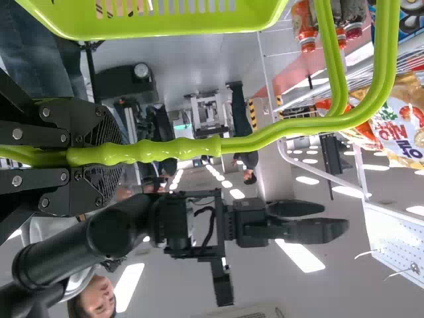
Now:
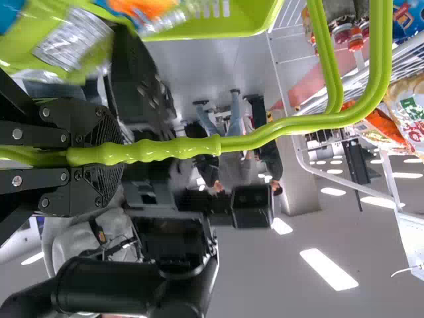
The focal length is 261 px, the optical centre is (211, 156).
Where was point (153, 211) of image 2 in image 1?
moved
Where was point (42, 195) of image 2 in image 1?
on the gripper
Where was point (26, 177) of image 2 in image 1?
on the gripper
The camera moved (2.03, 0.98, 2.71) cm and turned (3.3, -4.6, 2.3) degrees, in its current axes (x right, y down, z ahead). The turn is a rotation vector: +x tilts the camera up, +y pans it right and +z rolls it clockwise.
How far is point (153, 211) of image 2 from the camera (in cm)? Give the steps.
In image 1: it moved, so can't triangulate
Depth by eye ~ 26.7 cm
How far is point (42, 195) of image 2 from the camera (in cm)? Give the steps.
In image 1: it moves with the camera, so can't triangulate
Depth by eye ~ 13.1 cm
